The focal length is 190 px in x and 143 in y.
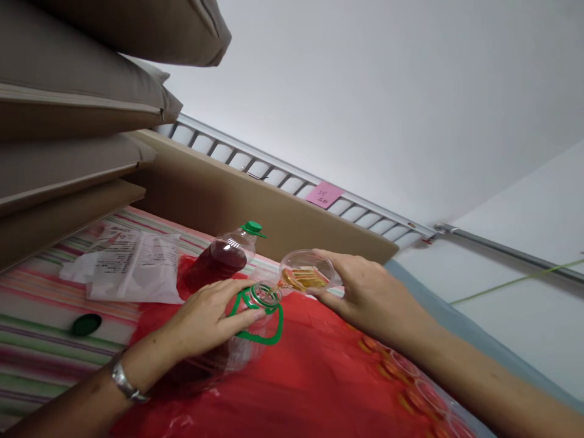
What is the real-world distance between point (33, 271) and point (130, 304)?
0.220m

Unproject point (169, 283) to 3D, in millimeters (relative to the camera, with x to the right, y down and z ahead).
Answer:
(-279, 202, 386)

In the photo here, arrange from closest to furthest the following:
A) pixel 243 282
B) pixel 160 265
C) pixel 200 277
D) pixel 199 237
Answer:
pixel 243 282 < pixel 160 265 < pixel 200 277 < pixel 199 237

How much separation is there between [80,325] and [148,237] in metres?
0.276

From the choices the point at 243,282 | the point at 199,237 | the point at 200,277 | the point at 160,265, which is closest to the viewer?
the point at 243,282

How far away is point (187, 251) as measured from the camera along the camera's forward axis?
58.9cm

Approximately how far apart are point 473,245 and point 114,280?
166.0 cm

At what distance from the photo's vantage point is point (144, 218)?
60.6 centimetres

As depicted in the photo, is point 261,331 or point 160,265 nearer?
point 261,331

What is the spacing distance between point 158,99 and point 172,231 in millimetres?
528

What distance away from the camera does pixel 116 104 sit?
8.55 inches

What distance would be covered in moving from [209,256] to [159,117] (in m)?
0.437

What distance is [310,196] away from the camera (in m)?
1.038

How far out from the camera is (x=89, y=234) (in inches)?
15.29

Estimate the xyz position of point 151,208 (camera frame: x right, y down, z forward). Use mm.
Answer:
(-608, -61, 705)

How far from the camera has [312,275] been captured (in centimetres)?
30.9

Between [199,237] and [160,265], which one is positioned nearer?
[160,265]

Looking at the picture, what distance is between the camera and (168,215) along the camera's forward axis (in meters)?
0.729

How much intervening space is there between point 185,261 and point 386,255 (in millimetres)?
1028

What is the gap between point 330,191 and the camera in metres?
1.041

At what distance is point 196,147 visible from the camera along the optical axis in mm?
786

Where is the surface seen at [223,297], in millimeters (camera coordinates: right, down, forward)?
(-81, 125, 217)
